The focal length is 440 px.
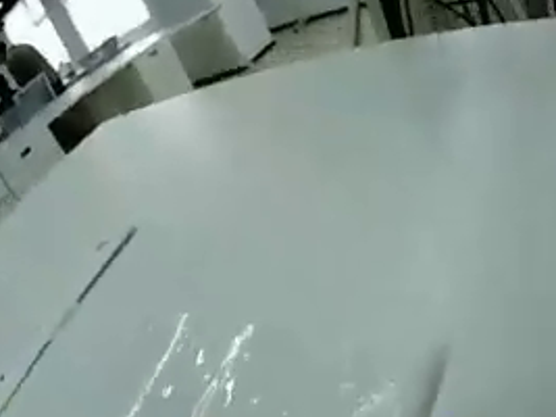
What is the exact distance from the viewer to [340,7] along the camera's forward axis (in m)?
4.54

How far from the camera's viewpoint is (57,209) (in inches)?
29.85

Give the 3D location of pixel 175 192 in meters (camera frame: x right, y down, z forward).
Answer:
(-0.131, -0.020, 0.556)

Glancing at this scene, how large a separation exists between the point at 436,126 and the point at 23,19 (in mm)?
7210

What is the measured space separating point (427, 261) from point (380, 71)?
39.4 cm

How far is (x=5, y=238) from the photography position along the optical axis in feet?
2.62

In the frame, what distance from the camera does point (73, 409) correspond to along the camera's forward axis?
315mm

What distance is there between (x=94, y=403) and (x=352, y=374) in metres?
0.21

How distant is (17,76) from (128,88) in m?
1.68

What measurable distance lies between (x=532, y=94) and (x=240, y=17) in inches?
171.57

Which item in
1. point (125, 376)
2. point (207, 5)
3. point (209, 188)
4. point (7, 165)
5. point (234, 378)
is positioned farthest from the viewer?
point (207, 5)

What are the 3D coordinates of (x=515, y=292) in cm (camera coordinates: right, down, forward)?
(14.2, 5.0, 23.5)

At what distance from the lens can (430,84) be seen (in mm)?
506

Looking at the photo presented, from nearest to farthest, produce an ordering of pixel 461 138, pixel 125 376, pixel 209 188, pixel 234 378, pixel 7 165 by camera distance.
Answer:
pixel 234 378, pixel 125 376, pixel 461 138, pixel 209 188, pixel 7 165

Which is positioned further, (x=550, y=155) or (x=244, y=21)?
(x=244, y=21)

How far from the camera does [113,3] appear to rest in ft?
16.12

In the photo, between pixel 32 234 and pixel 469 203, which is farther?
pixel 32 234

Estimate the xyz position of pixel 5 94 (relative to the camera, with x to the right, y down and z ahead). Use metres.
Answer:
(-2.737, -1.146, 3.707)

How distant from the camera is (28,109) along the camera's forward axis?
343.0 cm

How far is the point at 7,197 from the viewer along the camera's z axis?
2.10 m

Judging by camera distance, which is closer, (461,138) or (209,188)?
(461,138)

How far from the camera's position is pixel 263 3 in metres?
4.80

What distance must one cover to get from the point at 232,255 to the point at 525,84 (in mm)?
357
